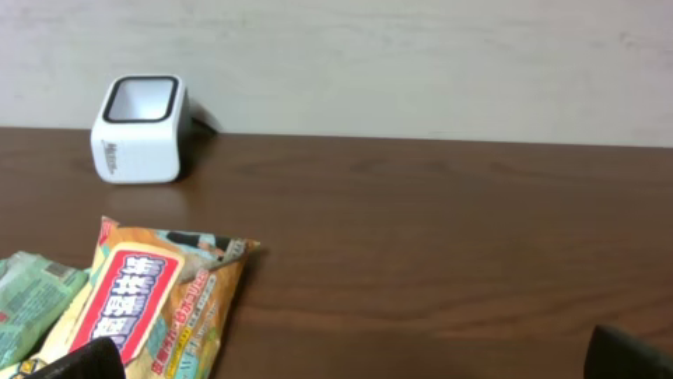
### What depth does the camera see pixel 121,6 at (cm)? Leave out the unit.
55

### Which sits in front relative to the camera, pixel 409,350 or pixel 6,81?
pixel 409,350

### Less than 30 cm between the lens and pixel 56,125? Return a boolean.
false

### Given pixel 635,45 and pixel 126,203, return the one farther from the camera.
pixel 635,45

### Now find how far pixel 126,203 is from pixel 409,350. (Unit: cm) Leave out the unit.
32

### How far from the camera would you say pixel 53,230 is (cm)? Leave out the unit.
42

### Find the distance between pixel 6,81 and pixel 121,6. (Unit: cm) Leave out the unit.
20

